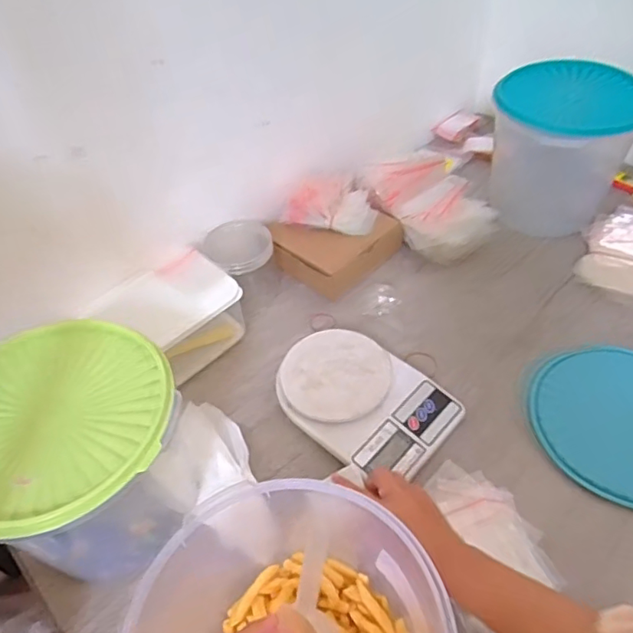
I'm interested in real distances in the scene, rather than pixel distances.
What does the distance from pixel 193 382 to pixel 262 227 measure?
249mm

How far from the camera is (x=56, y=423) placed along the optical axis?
0.467m

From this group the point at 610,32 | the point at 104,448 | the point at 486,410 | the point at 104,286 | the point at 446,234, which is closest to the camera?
the point at 104,448

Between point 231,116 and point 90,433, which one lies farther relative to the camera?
point 231,116

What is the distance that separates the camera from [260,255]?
75.4cm

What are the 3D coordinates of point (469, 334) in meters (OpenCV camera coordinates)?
(0.210, 0.025, 0.729)

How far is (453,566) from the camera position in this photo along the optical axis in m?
0.441

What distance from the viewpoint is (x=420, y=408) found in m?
0.634

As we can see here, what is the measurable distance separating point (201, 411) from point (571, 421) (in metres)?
0.440

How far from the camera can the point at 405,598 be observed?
434mm

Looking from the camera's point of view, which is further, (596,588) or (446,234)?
(446,234)

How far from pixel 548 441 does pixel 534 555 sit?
0.436 feet

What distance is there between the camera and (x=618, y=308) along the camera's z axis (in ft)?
2.430

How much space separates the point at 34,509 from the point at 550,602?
0.399 m

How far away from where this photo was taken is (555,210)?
89.7 cm

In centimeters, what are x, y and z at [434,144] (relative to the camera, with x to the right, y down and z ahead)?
(23.9, -35.0, 108.0)

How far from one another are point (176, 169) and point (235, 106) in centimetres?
13.8

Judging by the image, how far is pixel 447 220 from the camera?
80.4 cm

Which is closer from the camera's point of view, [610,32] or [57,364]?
[57,364]

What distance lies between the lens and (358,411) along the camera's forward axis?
0.621 m

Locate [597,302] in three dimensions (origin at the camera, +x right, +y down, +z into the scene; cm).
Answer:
(39.4, -2.0, 74.5)

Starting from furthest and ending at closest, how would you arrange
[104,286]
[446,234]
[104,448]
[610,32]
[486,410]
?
[610,32] > [446,234] > [104,286] > [486,410] > [104,448]

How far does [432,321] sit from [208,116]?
0.446 meters
